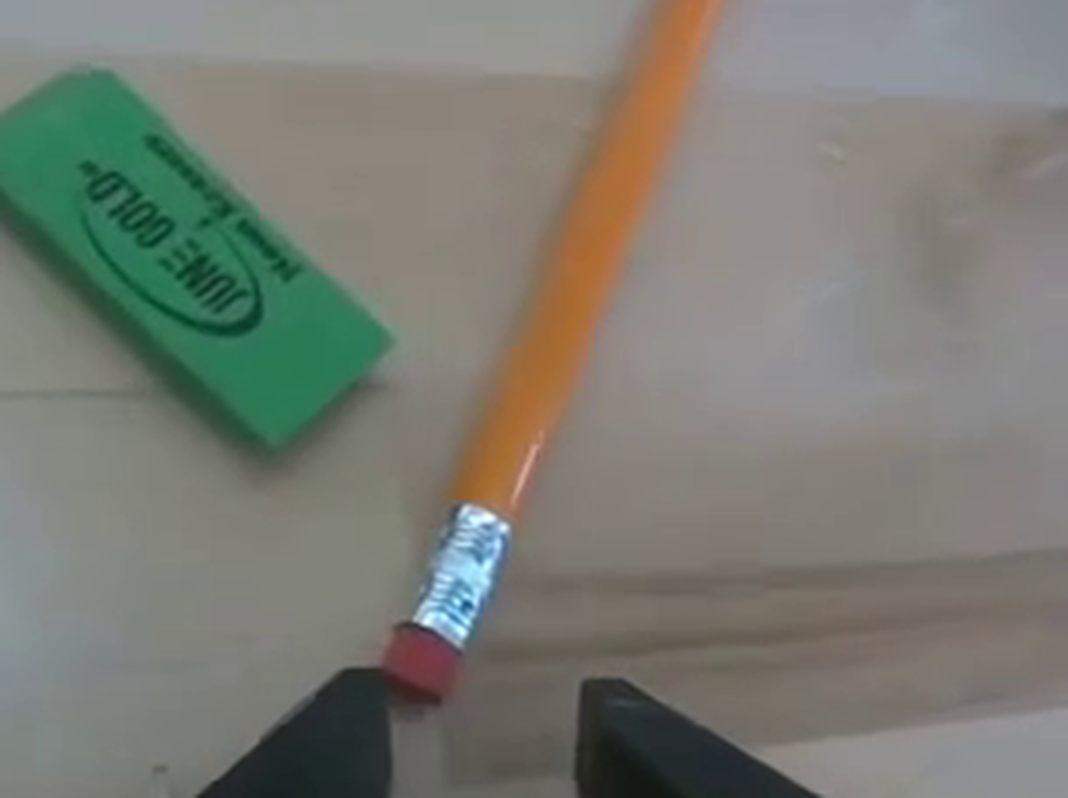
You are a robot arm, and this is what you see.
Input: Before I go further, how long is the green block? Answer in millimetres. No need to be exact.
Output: 42 millimeters
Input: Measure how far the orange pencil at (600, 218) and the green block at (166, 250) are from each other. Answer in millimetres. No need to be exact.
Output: 49 millimeters
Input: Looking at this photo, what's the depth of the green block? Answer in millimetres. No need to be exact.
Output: 110 millimeters
